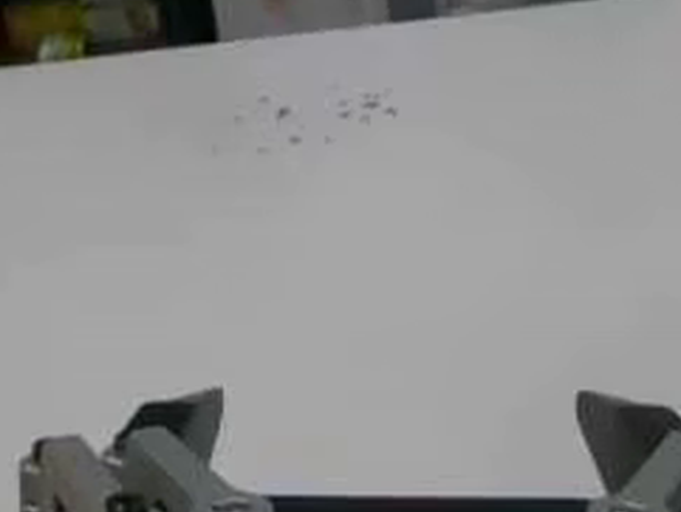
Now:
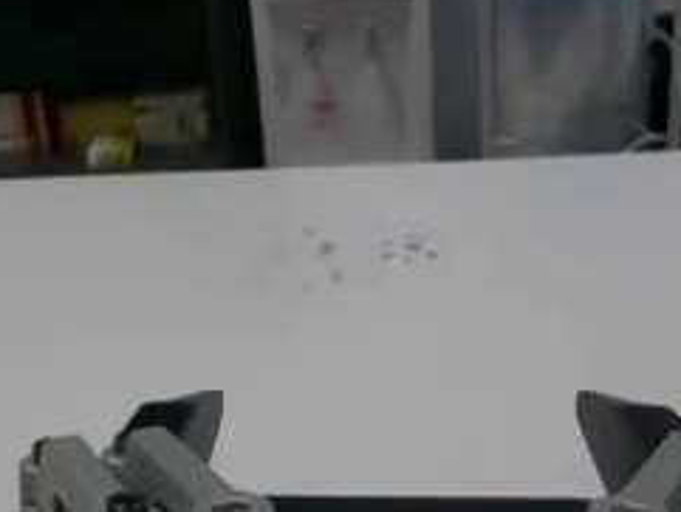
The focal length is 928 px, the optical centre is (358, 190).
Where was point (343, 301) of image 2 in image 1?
[303, 161]
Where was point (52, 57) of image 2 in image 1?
out of view
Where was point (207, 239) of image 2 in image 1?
[163, 114]
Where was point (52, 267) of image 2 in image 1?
[7, 153]
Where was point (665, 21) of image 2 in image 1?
out of view
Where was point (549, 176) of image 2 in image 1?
[504, 29]
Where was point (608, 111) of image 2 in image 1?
out of view
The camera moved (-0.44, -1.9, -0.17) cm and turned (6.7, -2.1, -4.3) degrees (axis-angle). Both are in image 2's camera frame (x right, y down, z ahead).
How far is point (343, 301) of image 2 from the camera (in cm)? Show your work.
In image 1: (303, 161)
Lens distortion: small
Without the rotation = (303, 161) rotated by (-6.7, 2.1, 4.3) degrees = (335, 267)
Shift in y = 267 - 301 = -34 px
Pixels from centre = 267 - 190 = 77 px
Depth = (focal length * move down - pixels from centre * move ahead) / shift = (928 * (-1.9) - 77 * (-0.17)) / (-34) = (-1763.2 - (-13.09)) / (-34) = -1750.11 / (-34) = 51.5 cm
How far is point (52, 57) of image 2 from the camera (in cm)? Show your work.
In image 1: out of view, so can't triangulate
Depth: about 193.2 cm
